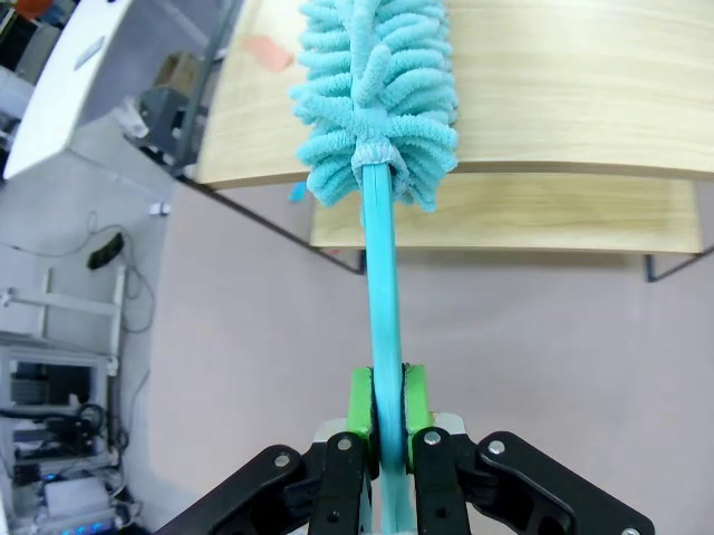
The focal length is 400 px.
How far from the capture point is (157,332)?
67.8 cm

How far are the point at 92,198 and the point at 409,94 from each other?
9.036 feet

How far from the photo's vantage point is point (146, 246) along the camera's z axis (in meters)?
1.91

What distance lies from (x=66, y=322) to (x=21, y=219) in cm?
145.6

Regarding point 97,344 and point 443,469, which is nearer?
point 443,469

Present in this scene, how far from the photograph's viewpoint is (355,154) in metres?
0.14

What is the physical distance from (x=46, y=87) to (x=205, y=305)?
1414mm

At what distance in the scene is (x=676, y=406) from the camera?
1.296ft

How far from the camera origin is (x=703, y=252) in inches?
11.24

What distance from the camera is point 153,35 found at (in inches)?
95.19

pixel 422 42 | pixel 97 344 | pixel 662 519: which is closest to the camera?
pixel 422 42

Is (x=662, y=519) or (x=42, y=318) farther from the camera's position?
(x=42, y=318)

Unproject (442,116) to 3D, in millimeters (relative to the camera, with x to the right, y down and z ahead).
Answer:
(30, -59, 143)

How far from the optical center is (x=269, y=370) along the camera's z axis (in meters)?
0.59

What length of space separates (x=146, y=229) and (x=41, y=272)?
4.140ft

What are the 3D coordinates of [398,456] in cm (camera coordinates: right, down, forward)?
(1.2, 6.1, 12.6)

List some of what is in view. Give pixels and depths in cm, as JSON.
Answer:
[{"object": "teal duster", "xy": [378, 100], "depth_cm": 13.6}, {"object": "shelf", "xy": [580, 90], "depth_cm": 17.9}]

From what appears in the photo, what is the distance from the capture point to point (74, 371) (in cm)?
171.3
